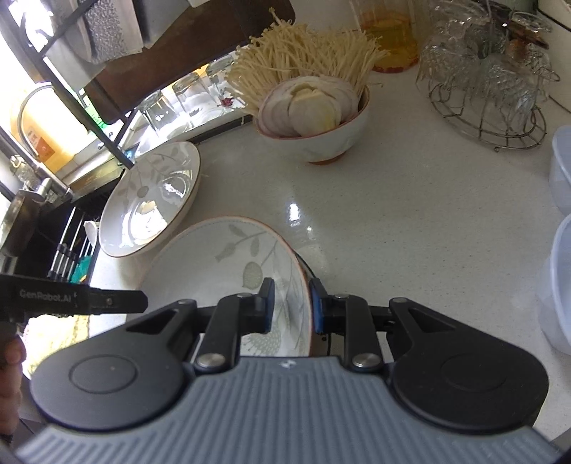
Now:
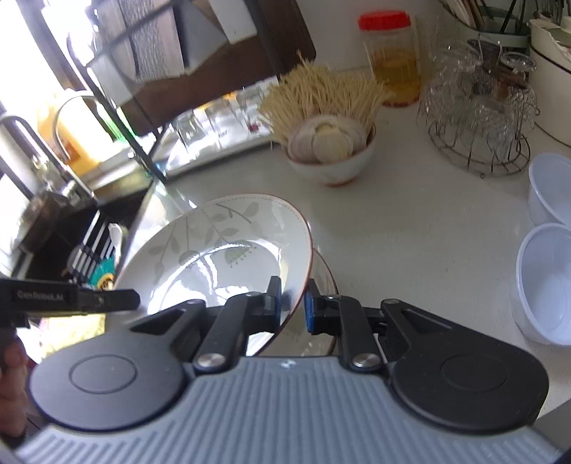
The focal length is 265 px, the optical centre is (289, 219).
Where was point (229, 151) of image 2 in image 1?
[200, 130]
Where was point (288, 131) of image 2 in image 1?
[260, 99]
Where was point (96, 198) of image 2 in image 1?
[73, 193]
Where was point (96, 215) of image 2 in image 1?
[72, 211]
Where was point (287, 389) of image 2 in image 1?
on the gripper
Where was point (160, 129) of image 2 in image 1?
[127, 114]
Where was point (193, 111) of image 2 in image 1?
[161, 91]
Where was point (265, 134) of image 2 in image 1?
[240, 108]
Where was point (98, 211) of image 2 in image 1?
[75, 207]
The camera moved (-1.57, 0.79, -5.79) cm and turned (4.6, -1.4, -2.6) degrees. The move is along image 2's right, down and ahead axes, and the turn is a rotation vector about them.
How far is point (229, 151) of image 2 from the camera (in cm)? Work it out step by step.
In image 1: (200, 130)
Lens distortion: too large to triangulate
Depth ≈ 44.5 cm
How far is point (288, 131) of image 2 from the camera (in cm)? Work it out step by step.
In image 1: (260, 99)
Lens distortion: too large to triangulate
Depth ≈ 31.0 cm
